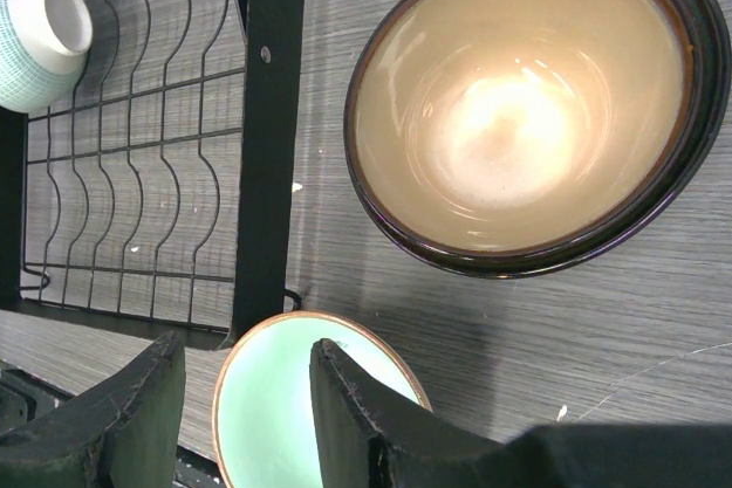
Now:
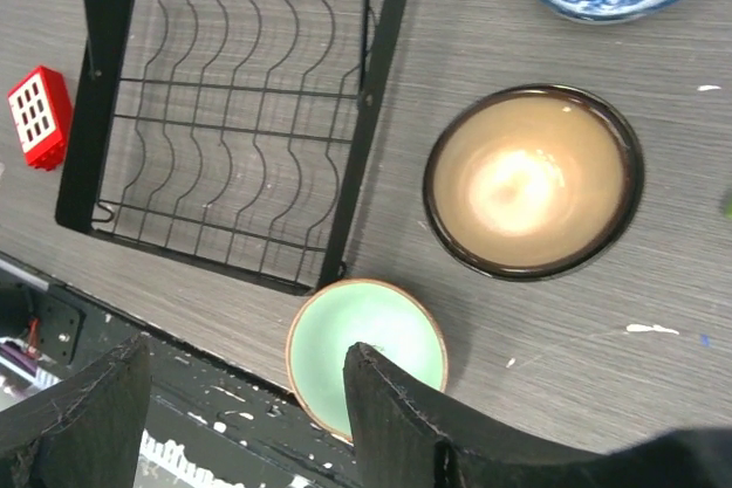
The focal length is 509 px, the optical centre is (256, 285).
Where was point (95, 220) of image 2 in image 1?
[24, 288]
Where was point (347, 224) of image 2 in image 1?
[277, 238]
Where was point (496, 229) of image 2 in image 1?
[483, 201]
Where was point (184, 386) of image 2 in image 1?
hidden
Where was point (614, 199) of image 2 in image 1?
[674, 94]
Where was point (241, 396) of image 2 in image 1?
out of view
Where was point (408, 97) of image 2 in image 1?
[334, 48]
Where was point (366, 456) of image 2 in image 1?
on the gripper
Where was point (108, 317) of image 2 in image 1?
[53, 404]
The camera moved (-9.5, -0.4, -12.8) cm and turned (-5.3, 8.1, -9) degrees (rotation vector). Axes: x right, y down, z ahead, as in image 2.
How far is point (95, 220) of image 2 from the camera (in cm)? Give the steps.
In image 1: (24, 288)
Lens distortion: small
Corrected for the turn = (24, 288) rotated by (5.3, -8.1, 9) degrees = (-65, 194)
Parallax in x = -65 - 95 = -160 px
Pixels from centre = -65 - 256 = -321 px
Depth = (focal length * move right - pixels from centre * move ahead) / parallax = (509 * (-9.5) - (-321) * (-12.8)) / (-160) = (-4835.5 - 4108.8) / (-160) = -8944.3 / (-160) = 55.9 cm
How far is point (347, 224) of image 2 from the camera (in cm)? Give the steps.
In image 1: (277, 238)
Lens distortion: small
Corrected for the turn = (277, 238) rotated by (5.3, -8.1, 9) degrees = (216, 188)
Parallax in x = 216 - 347 = -131 px
Pixels from centre = 216 - 256 = -40 px
Depth = (focal length * move right - pixels from centre * move ahead) / parallax = (509 * (-9.5) - (-40) * (-12.8)) / (-131) = (-4835.5 - 512) / (-131) = -5347.5 / (-131) = 40.8 cm
